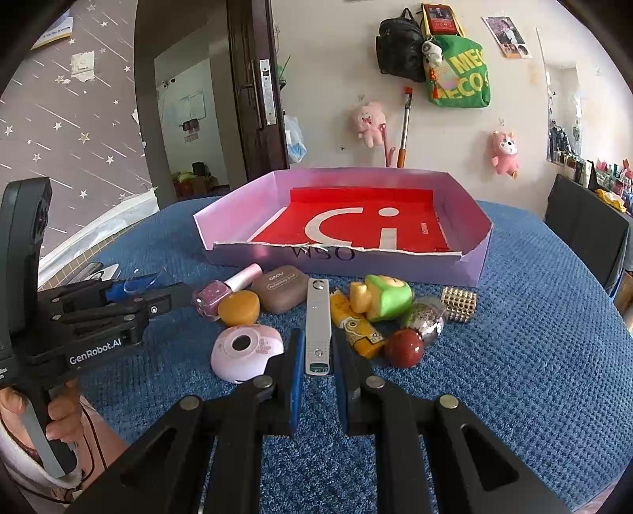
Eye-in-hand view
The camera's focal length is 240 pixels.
### Check whether the distance from the camera to the tray @ (348, 261) exceeds 490 millimeters. Yes or no?
No.

### Depth estimate for the silver nail clipper @ (317, 324), please. (Unit: millimetres) Tell me briefly.
It's 121 millimeters away.

### Estimate, in the real 3D scene, the distance from the tray @ (348, 261) to the silver nail clipper @ (317, 324). (Unit: millimetres) Tell me briefly.
Straight line: 108 millimeters.

### I'm trying to figure out how much farther back the point at (170, 123) is than the point at (314, 472). Any idea, in millimetres? Tell me briefly.
Roughly 3251 millimeters.

### Checking: how far is the point at (235, 262) from my camera right now, in millimetres? Tell me briefly.
The point at (235, 262) sits about 265 millimeters away.

### Next: the point at (500, 306) or the point at (434, 165), which is closer to the camera? Tell me briefly.
The closer one is the point at (500, 306).

### What's the distance to the point at (235, 178) from the camera position, in millimetres? Tell me briefly.
The point at (235, 178) sits about 1447 millimeters away.

